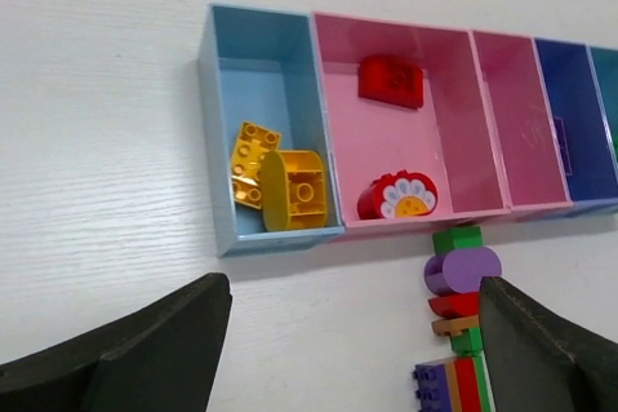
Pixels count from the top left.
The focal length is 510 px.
What does the purple brick at <458, 270> measure across?
(A) 38 mm
(B) 81 mm
Answer:
A
What depth does the camera see the smaller green brick at <454, 238> at?
(A) 442 mm
(B) 254 mm
Answer:
A
What's the physical length of the purple brick at <458, 270>?
(A) 48 mm
(B) 70 mm
Answer:
B
Quick one: depth of the purple brick at <458, 270>?
(A) 621 mm
(B) 437 mm
Answer:
B
